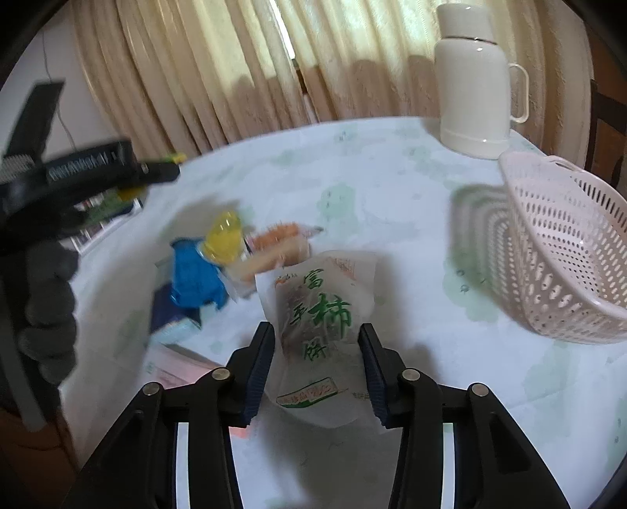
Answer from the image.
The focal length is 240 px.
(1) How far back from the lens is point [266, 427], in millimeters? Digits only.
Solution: 121
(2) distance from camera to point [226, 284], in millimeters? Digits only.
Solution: 190
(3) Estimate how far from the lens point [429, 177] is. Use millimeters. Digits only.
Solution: 255
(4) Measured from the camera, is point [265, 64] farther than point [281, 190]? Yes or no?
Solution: yes
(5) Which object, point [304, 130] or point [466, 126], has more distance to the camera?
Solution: point [304, 130]
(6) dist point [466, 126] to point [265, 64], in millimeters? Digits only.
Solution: 732
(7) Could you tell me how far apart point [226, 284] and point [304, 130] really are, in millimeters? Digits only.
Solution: 364
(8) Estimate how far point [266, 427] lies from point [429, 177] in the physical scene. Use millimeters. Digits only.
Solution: 297
